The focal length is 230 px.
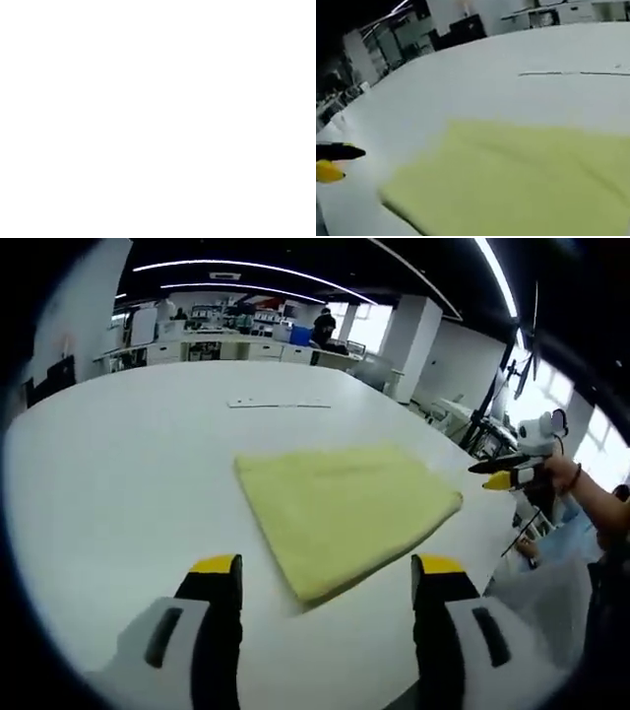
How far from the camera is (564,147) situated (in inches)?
10.93

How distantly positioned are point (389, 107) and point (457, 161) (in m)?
0.605

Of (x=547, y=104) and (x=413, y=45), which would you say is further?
(x=413, y=45)

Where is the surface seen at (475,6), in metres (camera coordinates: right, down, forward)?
(-0.051, -1.428, 2.730)

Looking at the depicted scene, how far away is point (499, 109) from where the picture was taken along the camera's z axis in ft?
1.482

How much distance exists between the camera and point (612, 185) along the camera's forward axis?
7.71 inches

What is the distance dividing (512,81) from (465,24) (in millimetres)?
2434

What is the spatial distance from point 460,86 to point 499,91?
0.598 feet

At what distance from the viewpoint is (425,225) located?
271 millimetres

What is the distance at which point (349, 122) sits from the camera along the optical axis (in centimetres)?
105.8

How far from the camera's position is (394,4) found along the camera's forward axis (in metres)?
5.454

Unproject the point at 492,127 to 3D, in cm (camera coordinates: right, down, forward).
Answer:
(3.3, 1.6, 40.0)

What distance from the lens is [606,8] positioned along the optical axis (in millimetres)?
2206

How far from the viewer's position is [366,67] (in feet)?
19.092

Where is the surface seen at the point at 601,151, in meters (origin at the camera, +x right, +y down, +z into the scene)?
(0.153, 0.038, 0.244)

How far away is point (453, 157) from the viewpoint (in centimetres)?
36.8

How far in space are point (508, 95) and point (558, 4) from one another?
2.120m

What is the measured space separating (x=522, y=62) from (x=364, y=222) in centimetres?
57.7

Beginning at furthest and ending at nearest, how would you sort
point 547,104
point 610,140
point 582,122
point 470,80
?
point 470,80 → point 547,104 → point 582,122 → point 610,140

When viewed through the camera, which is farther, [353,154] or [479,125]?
[479,125]

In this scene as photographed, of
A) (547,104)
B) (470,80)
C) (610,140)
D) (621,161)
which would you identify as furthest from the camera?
(470,80)

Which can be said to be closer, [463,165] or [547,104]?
[463,165]

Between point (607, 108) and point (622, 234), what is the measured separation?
22.1cm
